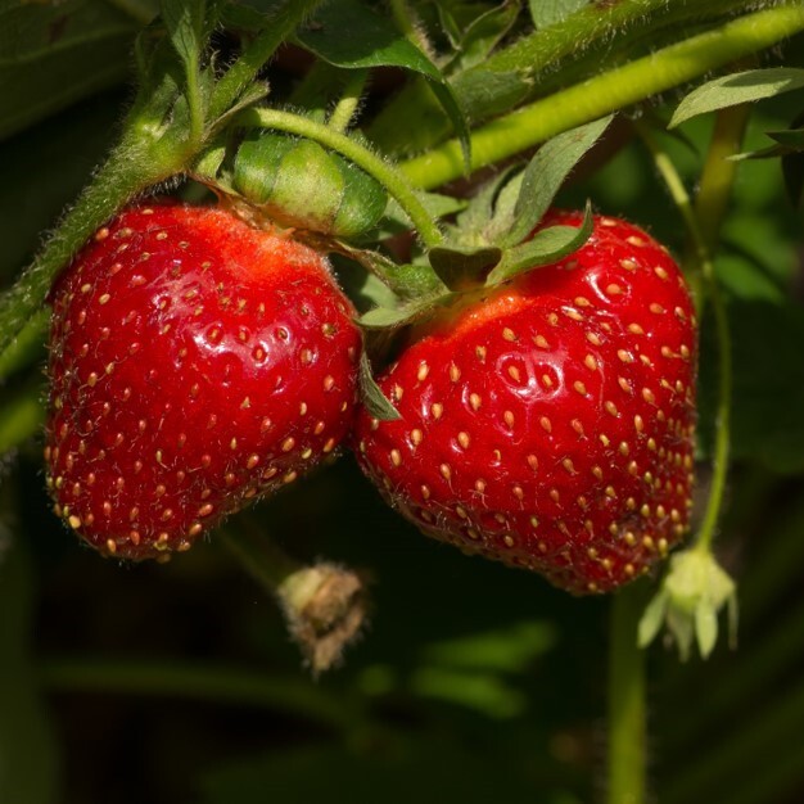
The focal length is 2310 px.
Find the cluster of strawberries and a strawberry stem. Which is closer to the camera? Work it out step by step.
Cluster of strawberries: pixel (281, 397), depth ~ 19.1 cm
Strawberry stem: pixel (709, 240), depth ~ 22.1 cm
Comparison: 19.1 < 22.1
Closer: cluster of strawberries
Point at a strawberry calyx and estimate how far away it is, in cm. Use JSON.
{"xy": [482, 252], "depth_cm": 19.2}
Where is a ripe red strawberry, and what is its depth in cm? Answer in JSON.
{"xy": [551, 415], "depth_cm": 19.4}
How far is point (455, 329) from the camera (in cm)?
19.7
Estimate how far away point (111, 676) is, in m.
0.29
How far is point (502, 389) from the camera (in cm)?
19.4
